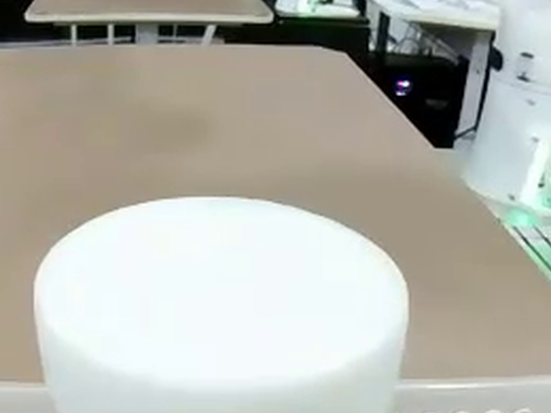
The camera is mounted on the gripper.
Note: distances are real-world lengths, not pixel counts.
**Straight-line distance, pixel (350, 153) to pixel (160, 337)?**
The Euclidean distance from pixel (350, 153) to pixel (160, 337) measures 22.8 inches.

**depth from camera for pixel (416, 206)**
Measured from the camera, pixel (416, 206) is 22.5 inches away.

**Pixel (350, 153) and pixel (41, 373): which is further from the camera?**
When pixel (350, 153) and pixel (41, 373) are compared by camera distance, the farther is pixel (350, 153).

